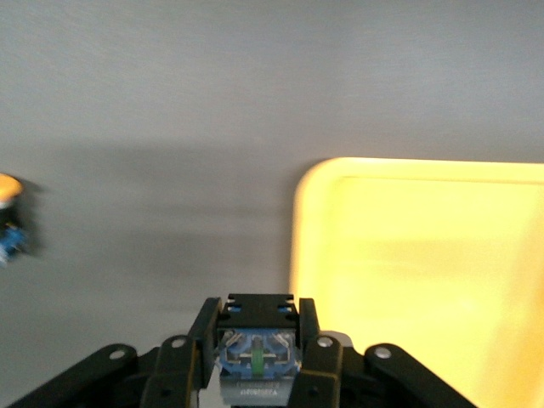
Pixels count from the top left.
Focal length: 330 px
The dark blue-bodied button at column 256, row 355 has a depth from the camera of 139 mm.
Between the spot at column 433, row 72 and the spot at column 472, row 288, the one closer to the camera is the spot at column 433, row 72.
The spot at column 167, row 385 sits 88 mm from the camera.
Looking through the camera, the spot at column 416, row 98 is about 265 mm away.
Looking through the camera, the spot at column 196, row 304 is about 340 mm away.
From where the picture was taken, the spot at column 508, row 280 is about 318 mm away.
